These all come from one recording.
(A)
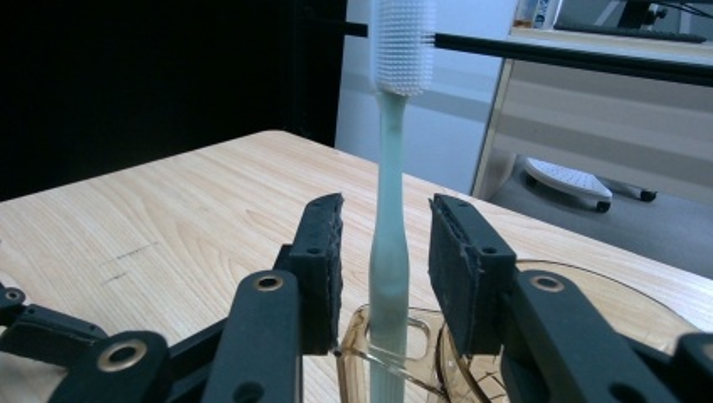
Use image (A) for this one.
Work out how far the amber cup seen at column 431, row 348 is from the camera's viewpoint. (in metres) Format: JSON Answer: {"answer_m": 0.091}
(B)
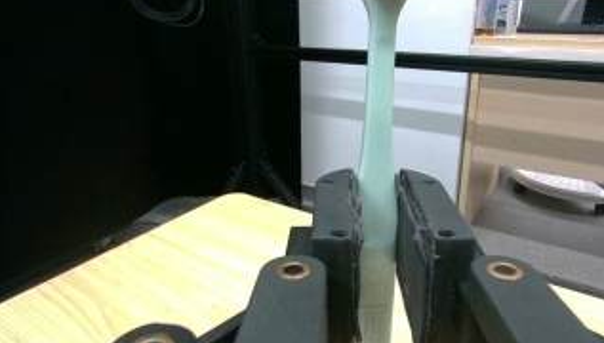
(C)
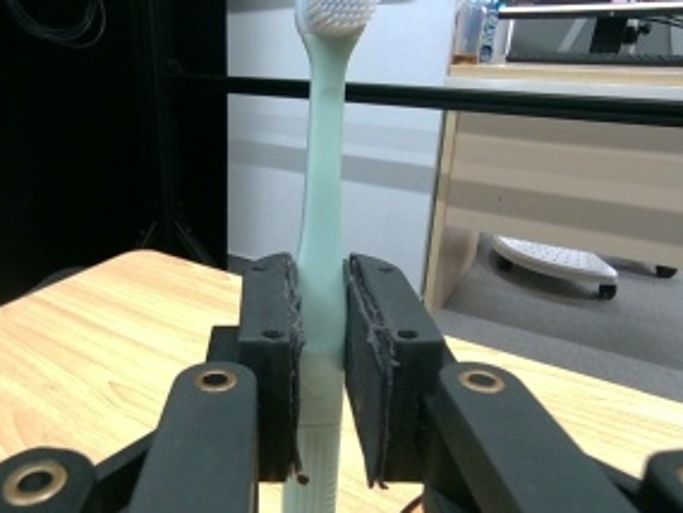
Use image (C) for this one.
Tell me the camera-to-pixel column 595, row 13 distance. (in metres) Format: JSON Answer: {"answer_m": 1.529}
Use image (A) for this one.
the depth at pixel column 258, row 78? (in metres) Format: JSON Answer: {"answer_m": 1.571}
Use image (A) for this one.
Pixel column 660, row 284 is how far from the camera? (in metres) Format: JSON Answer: {"answer_m": 0.288}
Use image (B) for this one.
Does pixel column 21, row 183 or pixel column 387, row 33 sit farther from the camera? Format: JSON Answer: {"answer": "pixel column 21, row 183"}
